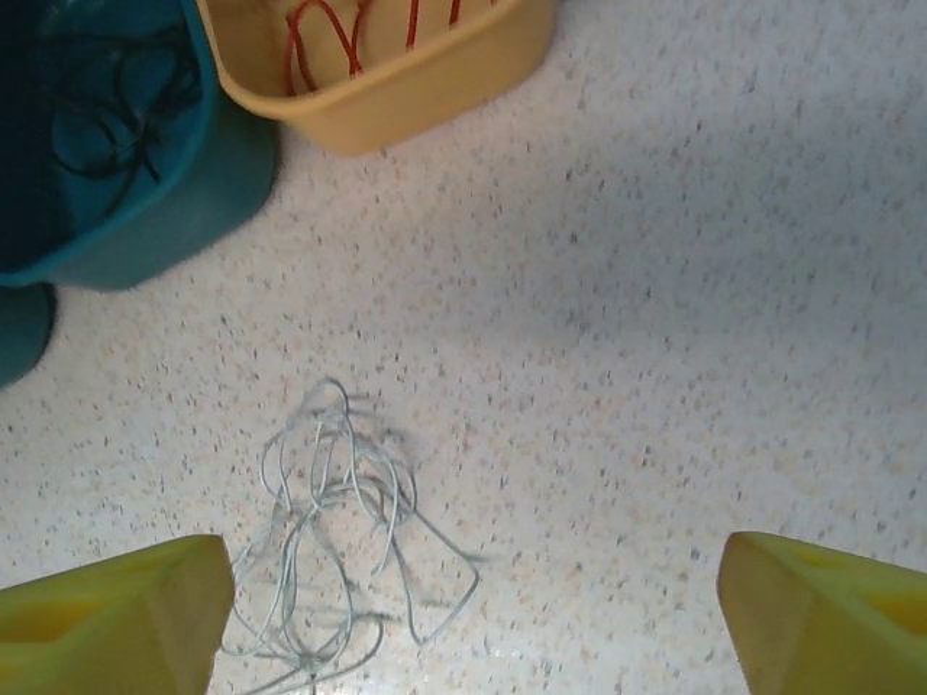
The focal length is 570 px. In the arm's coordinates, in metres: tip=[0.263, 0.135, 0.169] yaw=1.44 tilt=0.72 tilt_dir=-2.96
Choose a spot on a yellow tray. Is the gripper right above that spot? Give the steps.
Yellow tray: at (461, 65)
Going straight down, the gripper lands at: (571, 510)
Offset right in the image ≈ -0.031 m
Offset up in the image ≈ 0.184 m
Image right, in the arm's axes = (cos(yaw), sin(yaw)) = (cos(1.44), sin(1.44)) = (0.130, 0.991)
Image up, in the arm's axes = (-sin(yaw), cos(yaw)) = (-0.991, 0.130)
Move = offset right · image right + offset up · image up = -0.031 · (0.130, 0.991) + 0.184 · (-0.991, 0.130) = (-0.186, -0.007) m
New position = tip + move = (0.263, 0.135) + (-0.186, -0.007) = (0.077, 0.128) m
Distance to move = √((-0.186)² + (-0.007)²) = 0.186 m
Lined up (within 0.02 m)? 0.186 ≥ 0.02, so no
